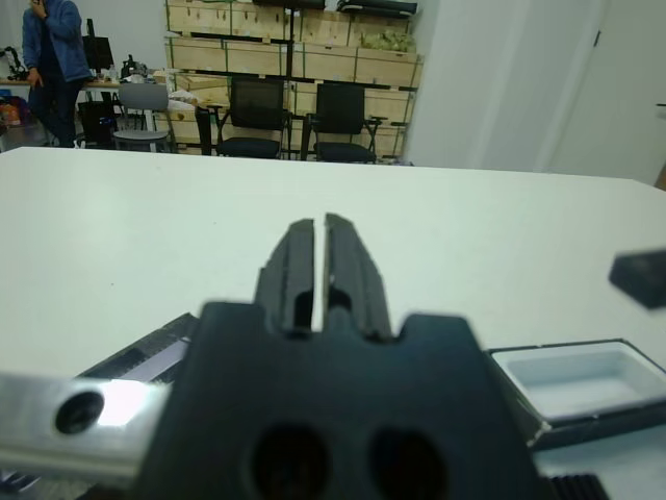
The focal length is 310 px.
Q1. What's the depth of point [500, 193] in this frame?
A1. approximately 0.54 metres

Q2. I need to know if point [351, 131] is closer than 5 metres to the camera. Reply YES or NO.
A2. YES

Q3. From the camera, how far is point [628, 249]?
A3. approximately 0.37 metres

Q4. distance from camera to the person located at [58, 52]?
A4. approximately 2.17 metres

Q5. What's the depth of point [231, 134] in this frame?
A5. approximately 2.37 metres

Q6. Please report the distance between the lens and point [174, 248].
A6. approximately 0.29 metres

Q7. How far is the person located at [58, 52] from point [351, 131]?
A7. approximately 2.21 metres

